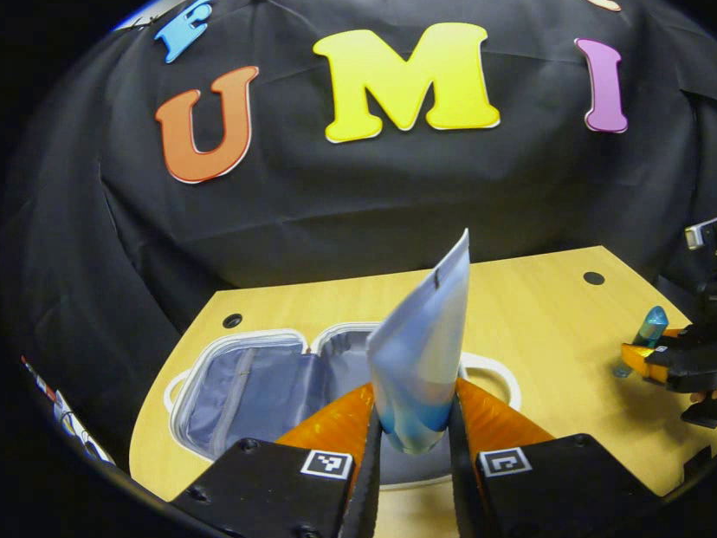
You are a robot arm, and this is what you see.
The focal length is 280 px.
**Tell me how far into the scene the open white suitcase near 248,385 sits, measured from the camera. Round it.**
About 14 inches

**Report the depth value at the bottle near 650,329. Round it.**
About 8 inches

**Which one is more distant from the lens: the pale blue squeeze tube near 423,338 or point 201,172?**
Point 201,172

**What is the distance between the camera and point 518,242? Round it.**
About 22 inches

**Say which is more distant from the camera: point 248,292 or point 519,201.**
Point 248,292

